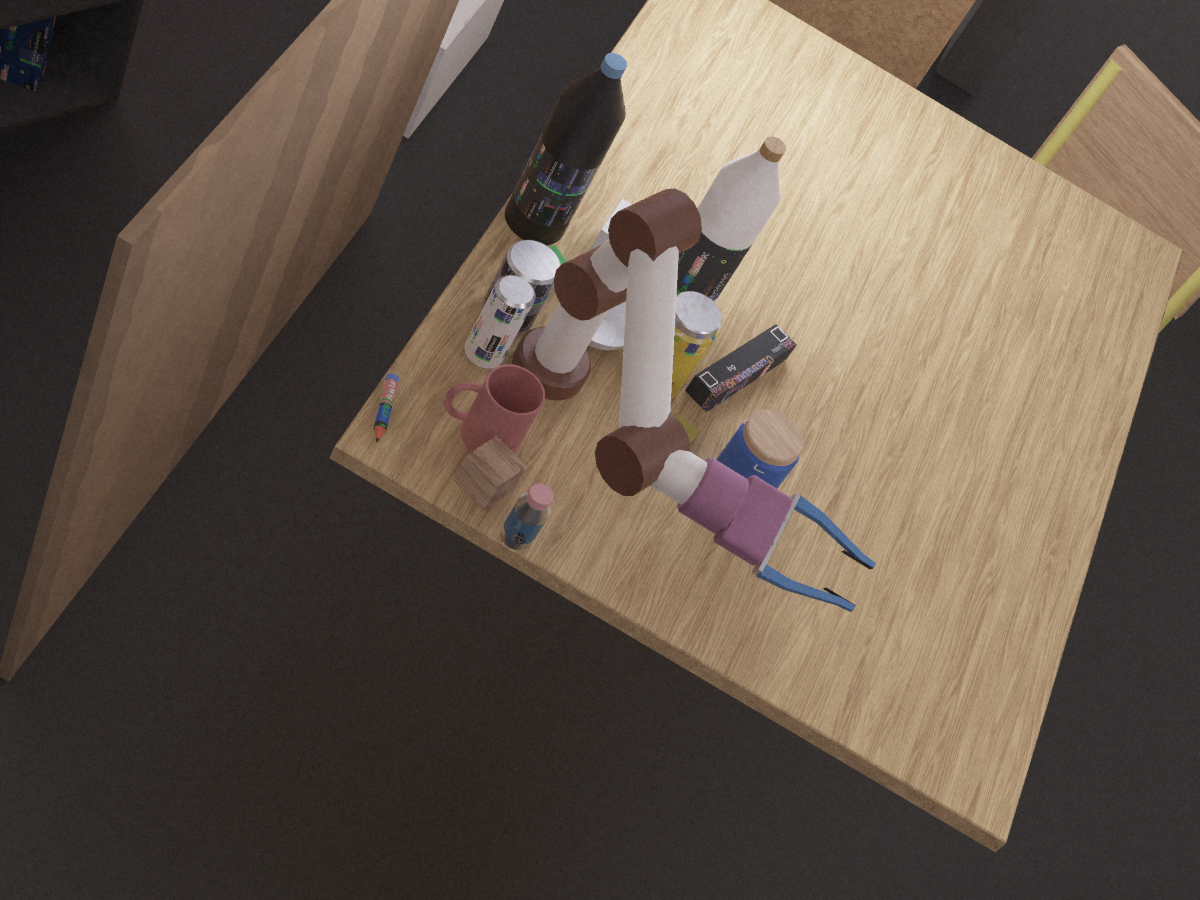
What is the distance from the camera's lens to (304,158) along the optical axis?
9.788 feet

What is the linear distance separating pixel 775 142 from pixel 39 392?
1.487 metres

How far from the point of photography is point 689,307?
8.416ft

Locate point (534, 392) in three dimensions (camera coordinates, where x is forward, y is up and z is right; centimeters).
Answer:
(247.8, 7.1, -8.1)

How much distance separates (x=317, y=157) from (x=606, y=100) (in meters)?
0.683

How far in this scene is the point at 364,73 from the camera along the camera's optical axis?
305.4 cm

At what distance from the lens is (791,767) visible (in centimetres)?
353.7

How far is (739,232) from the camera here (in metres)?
2.621

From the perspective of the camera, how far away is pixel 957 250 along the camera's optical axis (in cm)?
306.1

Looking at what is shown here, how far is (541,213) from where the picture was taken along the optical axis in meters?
2.696

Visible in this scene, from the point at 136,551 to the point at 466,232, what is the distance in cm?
104.0

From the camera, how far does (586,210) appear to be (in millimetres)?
2817

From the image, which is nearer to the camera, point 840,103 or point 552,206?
point 552,206

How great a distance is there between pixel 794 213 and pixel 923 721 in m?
0.839

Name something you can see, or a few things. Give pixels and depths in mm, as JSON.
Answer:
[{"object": "marker", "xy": [385, 405], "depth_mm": 2468}, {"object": "bottle", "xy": [732, 219], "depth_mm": 2605}]

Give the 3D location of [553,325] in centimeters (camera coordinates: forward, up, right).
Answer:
(253.0, 15.7, -5.9)

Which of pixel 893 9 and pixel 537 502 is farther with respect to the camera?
pixel 893 9

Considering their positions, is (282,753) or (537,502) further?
(282,753)
